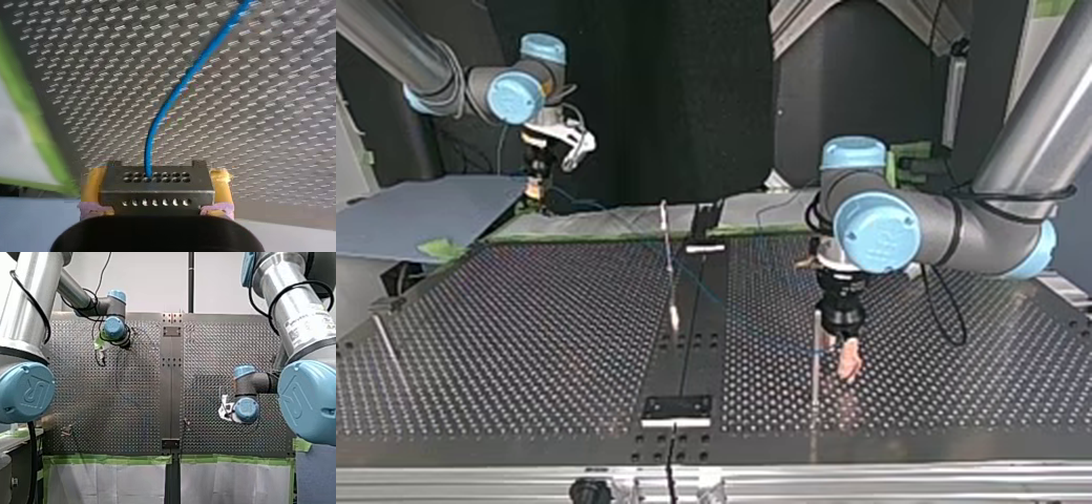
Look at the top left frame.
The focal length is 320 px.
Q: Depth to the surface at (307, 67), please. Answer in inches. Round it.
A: 13
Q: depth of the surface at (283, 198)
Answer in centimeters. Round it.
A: 49
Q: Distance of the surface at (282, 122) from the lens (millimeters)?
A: 388
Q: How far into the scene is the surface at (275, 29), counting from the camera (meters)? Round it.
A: 0.31
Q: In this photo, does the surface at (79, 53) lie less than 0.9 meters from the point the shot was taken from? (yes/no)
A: yes
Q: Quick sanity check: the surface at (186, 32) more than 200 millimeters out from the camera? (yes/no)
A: yes
